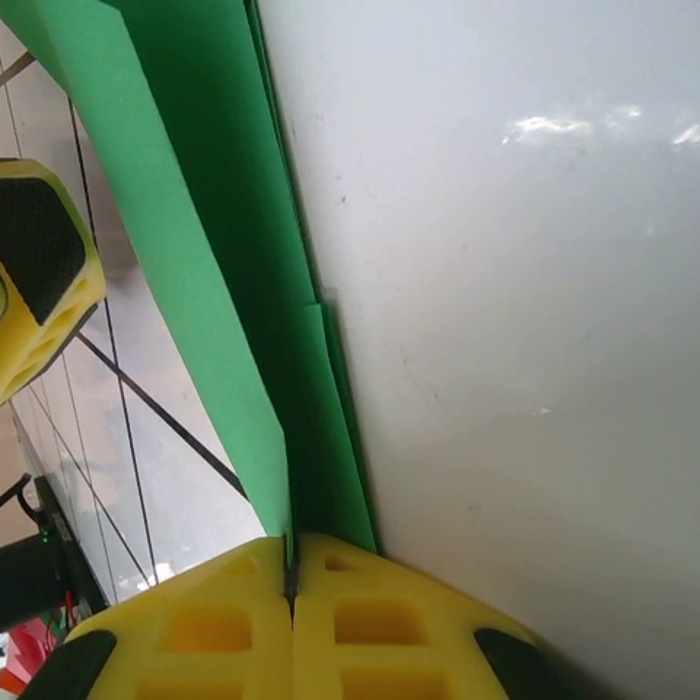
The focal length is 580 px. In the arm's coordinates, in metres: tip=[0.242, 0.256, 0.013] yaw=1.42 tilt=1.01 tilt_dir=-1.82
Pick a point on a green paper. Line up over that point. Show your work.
Green paper: at (159, 76)
Going straight down, the gripper lands at: (332, 550)
Error right in the image ≈ -0.028 m
Error up in the image ≈ 0.074 m
Image right, in the arm's axes = (cos(yaw), sin(yaw)) = (cos(1.42), sin(1.42)) = (0.150, 0.989)
Image up, in the arm's axes = (-sin(yaw), cos(yaw)) = (-0.989, 0.150)
Move = error right · image right + error up · image up = -0.028 · (0.150, 0.989) + 0.074 · (-0.989, 0.150) = (-0.077, -0.017) m
New position = tip + move = (0.242, 0.256) + (-0.077, -0.017) = (0.165, 0.239) m
Distance to move = √((-0.077)² + (-0.017)²) = 0.079 m
Lined up to begin with (within 0.02 m)? 0.079 ≥ 0.02, so no
